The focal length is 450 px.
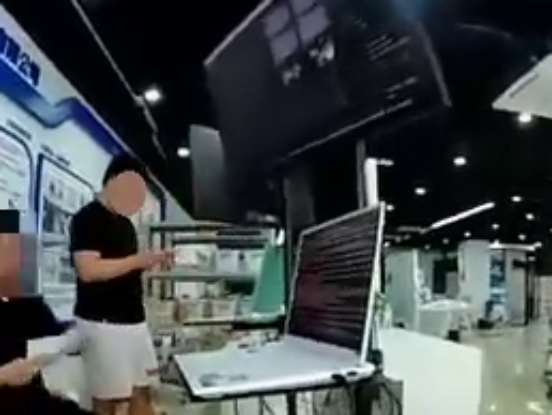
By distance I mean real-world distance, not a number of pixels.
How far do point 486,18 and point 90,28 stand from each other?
8.677 feet

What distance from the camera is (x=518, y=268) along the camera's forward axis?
4.513 m

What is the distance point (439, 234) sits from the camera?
194.29 inches

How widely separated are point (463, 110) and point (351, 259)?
373.7 cm

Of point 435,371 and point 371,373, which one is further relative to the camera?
point 435,371

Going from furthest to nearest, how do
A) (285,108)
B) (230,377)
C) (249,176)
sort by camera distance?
(249,176) > (285,108) > (230,377)

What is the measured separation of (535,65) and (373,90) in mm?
2637

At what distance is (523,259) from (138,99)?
433.8 cm

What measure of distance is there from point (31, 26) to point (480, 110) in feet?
12.125

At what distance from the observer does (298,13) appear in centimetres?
78.2

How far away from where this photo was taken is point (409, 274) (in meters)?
3.631

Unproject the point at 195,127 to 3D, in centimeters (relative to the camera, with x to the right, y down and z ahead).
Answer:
(-28.7, -29.8, 160.5)

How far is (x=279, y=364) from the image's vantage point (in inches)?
26.28

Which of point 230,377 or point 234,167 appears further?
point 234,167

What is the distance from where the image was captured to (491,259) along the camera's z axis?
4.624 m

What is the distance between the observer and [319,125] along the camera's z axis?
31.11 inches

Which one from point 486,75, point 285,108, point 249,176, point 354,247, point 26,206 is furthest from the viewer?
point 486,75

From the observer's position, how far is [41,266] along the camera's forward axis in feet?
8.163

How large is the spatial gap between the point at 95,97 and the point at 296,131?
3.065 m

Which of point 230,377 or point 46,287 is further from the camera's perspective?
point 46,287

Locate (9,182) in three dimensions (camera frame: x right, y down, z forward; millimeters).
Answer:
(-1434, -204, 2151)

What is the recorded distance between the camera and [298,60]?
805mm

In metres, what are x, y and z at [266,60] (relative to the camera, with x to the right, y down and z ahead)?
(-0.020, -0.302, 0.887)
